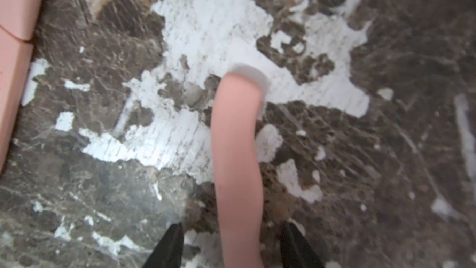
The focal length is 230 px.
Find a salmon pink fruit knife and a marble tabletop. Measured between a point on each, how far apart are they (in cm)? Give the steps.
Salmon pink fruit knife: pixel (236, 155), depth ≈ 9.2 cm
Marble tabletop: pixel (441, 112), depth ≈ 9.1 cm
Difference in the image plane ≈ 8.1 cm
Depth difference = 9.2 − 9.1 = 0.1 cm
Straight-line distance = √(difference in the image plane² + depth difference²) = √(8.1² + 0.1²) = 8.1 cm
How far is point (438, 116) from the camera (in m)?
0.091
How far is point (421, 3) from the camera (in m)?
0.088
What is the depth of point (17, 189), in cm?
10.9
